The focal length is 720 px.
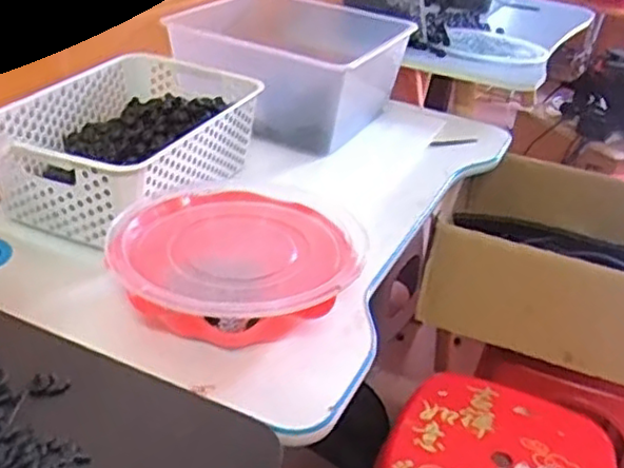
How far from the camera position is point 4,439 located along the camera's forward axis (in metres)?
0.419

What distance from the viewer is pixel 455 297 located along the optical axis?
997 mm

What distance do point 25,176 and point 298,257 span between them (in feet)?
0.992

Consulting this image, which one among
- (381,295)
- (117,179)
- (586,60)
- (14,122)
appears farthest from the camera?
(586,60)

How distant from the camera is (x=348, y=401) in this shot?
62.6 centimetres

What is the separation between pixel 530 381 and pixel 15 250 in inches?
29.41

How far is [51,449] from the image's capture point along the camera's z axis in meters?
0.413

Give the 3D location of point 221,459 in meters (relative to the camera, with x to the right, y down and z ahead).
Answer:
(-0.053, 0.133, 0.425)

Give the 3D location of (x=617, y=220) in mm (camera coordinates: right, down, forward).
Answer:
(498, -22, 1167)

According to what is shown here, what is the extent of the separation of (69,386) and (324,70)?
0.598 meters

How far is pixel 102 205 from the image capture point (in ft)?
2.392

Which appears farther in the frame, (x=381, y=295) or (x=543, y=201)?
(x=381, y=295)

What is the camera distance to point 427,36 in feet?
4.239

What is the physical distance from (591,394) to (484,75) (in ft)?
1.819

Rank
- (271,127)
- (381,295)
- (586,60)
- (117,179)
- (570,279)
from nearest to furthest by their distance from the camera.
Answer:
(117,179) → (570,279) → (271,127) → (381,295) → (586,60)

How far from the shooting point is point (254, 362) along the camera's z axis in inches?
25.35

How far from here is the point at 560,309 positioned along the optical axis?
932mm

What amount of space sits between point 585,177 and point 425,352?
612mm

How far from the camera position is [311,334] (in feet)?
2.232

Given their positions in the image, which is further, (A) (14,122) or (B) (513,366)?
(B) (513,366)

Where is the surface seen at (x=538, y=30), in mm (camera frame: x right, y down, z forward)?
(525, -473, 1661)

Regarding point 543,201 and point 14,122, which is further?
point 543,201

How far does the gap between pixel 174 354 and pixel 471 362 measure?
93.2cm
